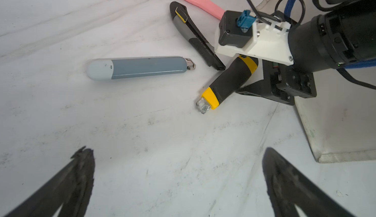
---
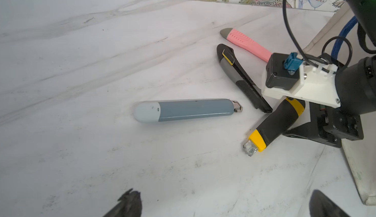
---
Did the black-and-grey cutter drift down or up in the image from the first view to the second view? down
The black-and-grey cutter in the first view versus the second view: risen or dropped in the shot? risen
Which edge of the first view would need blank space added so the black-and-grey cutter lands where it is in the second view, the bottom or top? top
